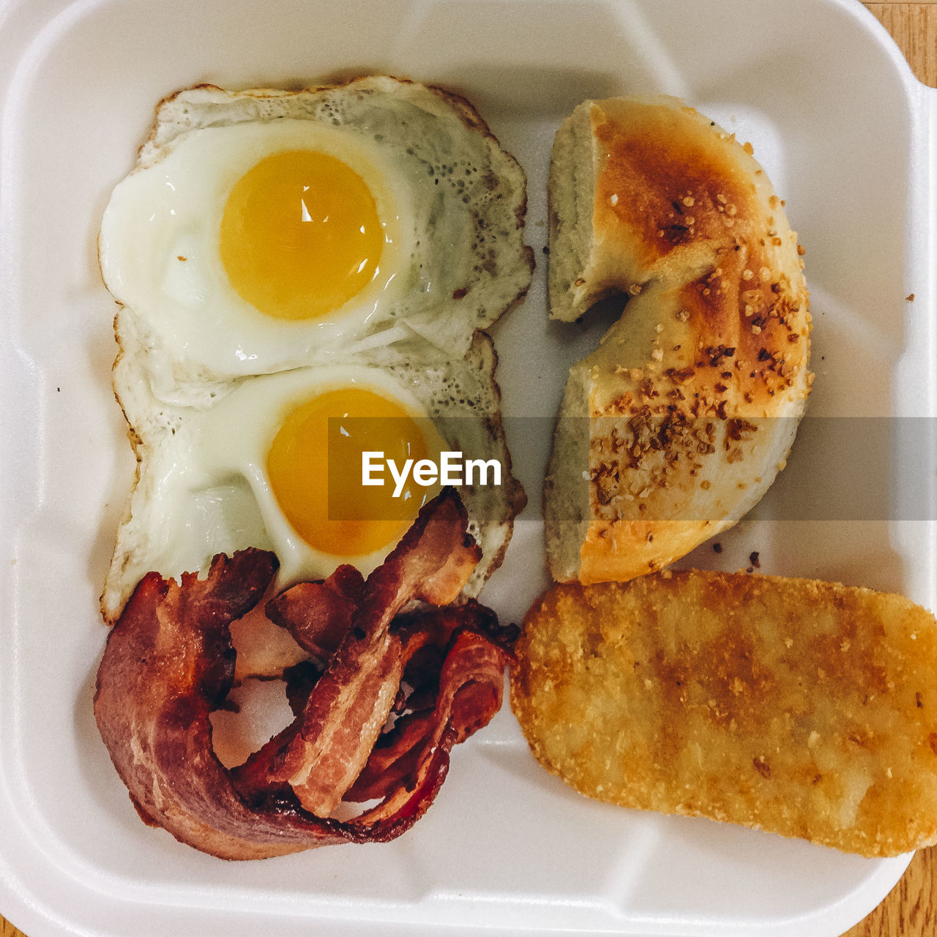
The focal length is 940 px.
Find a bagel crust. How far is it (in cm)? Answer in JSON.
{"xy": [672, 337], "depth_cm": 21.6}
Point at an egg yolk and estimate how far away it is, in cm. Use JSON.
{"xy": [300, 234], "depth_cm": 22.8}
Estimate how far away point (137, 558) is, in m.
0.234
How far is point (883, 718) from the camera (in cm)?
22.0
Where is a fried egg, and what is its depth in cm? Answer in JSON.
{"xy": [308, 231], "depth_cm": 22.8}
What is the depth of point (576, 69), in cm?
23.5
